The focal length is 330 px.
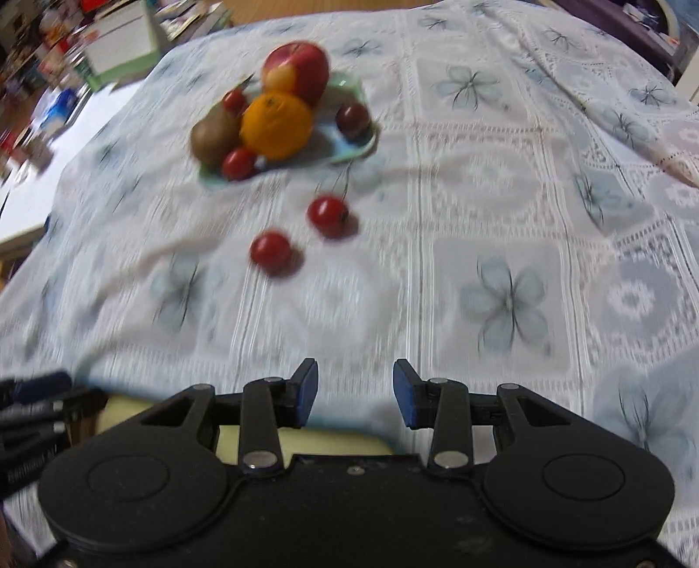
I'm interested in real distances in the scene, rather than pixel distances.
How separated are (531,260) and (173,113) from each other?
47.7 centimetres

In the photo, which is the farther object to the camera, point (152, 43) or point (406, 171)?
point (152, 43)

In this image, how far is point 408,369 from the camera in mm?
121

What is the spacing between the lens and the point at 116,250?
0.275 metres

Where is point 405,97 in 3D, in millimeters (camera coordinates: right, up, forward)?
(52, 211, 314)

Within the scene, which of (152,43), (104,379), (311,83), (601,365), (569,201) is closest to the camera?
(601,365)

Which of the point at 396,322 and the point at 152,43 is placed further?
the point at 152,43

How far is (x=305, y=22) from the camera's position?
44.0 cm

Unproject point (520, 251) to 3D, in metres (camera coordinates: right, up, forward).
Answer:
(0.134, 0.030, 0.244)

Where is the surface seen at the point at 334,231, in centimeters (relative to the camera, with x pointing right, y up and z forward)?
(-1.9, 4.5, 25.8)

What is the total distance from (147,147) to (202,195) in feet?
0.558

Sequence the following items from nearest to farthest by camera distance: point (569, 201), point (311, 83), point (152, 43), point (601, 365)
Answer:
1. point (601, 365)
2. point (569, 201)
3. point (311, 83)
4. point (152, 43)

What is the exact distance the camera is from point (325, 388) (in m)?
0.224

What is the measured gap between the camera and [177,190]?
30.1cm

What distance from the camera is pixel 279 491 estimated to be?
0.048 m

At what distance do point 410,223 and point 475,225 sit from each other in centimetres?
5.5

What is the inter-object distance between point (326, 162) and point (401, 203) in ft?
0.283

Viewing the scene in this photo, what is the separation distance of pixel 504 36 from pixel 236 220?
1.808ft

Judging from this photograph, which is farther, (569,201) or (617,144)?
(617,144)

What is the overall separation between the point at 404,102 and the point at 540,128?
5.88 inches

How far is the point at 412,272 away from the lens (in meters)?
0.246

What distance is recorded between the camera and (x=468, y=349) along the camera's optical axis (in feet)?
0.733

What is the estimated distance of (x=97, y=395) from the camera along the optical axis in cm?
22.9
